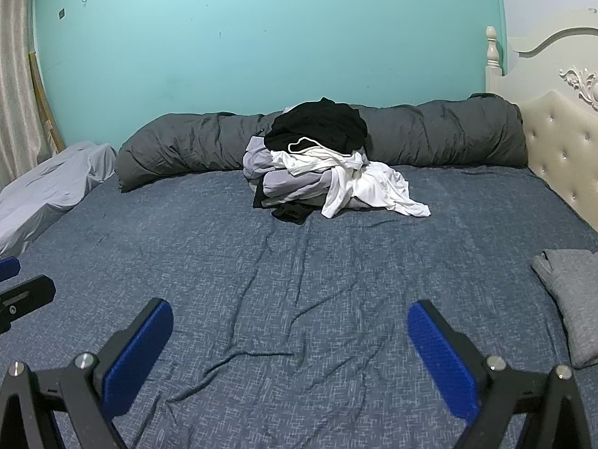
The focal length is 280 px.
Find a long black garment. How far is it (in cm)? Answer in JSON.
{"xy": [335, 126], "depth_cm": 84.4}
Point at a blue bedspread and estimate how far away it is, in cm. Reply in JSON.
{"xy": [289, 385], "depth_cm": 39.5}
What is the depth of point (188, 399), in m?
0.373
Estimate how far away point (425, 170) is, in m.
0.925
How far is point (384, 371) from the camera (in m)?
0.388
